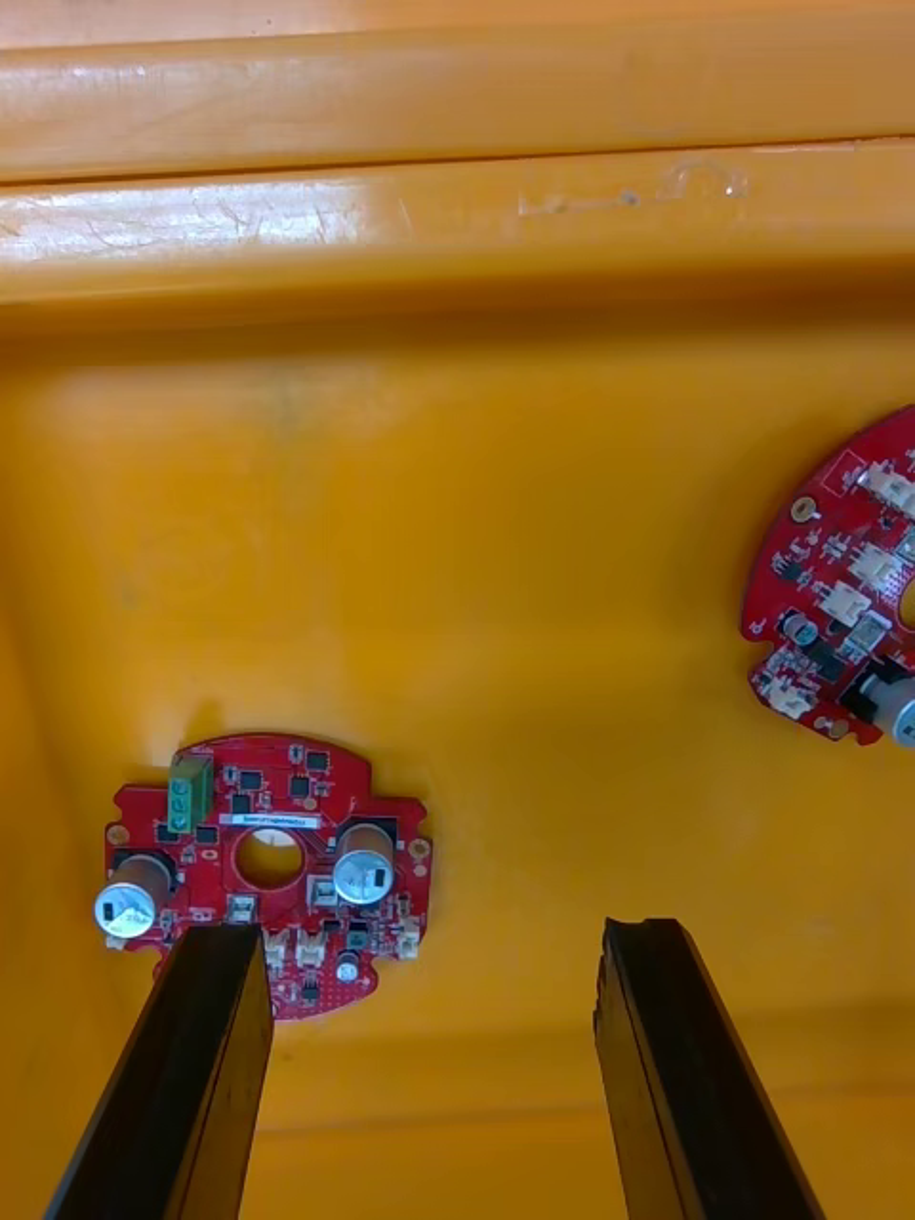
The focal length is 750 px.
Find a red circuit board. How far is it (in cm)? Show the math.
Position in the image: (325, 793)
Edges: (118, 795), (423, 936)
Size in pixels = sqrt((423 - 118)^2 + (936 - 795)^2) = 336 px
Actual size ≈ 9.4 cm
Distance from the camera = focal length * actual size / size in pixels = 750 * 9.4 / 336 = 21.0 cm
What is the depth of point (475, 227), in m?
0.11
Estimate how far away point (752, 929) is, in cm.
23.6
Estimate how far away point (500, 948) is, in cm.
23.5
